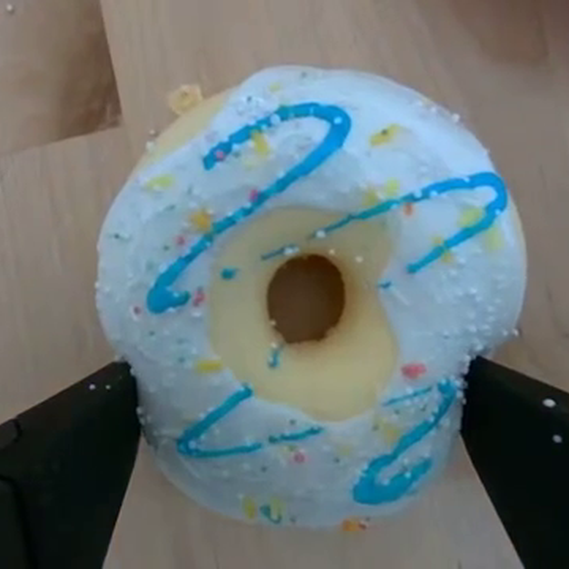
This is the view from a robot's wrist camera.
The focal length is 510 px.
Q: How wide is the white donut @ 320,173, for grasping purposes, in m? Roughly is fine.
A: Edge to edge, the white donut @ 320,173 spans 0.07 metres.
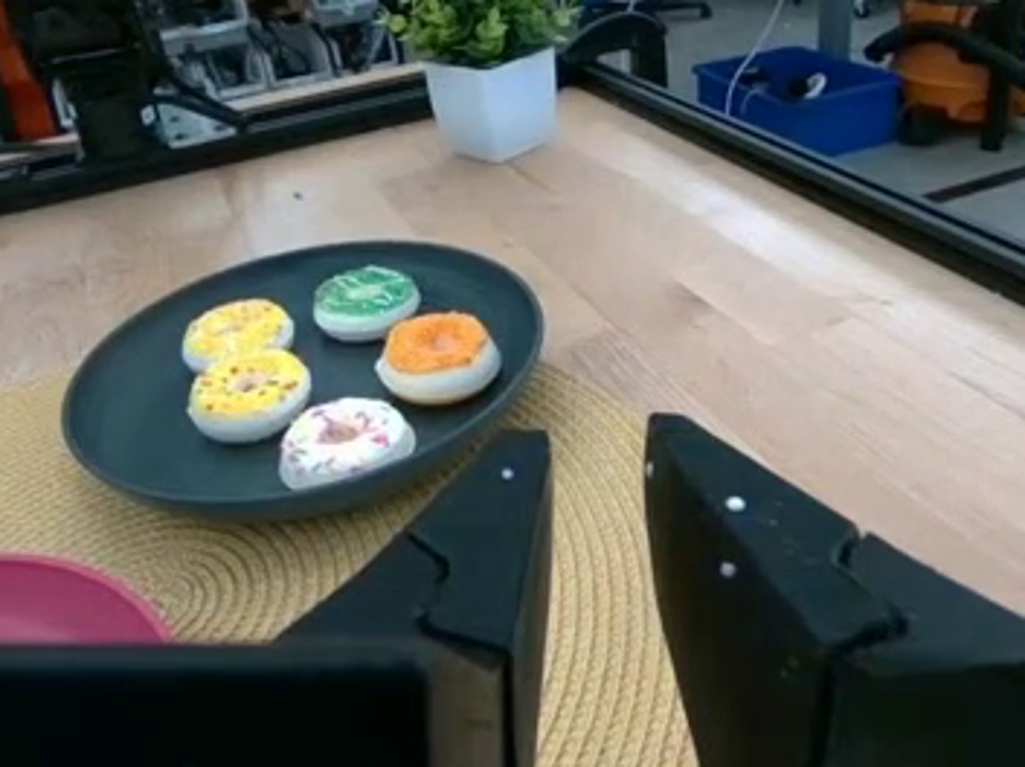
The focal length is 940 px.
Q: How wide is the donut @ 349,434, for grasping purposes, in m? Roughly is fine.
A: Edge to edge, the donut @ 349,434 spans 0.05 metres.
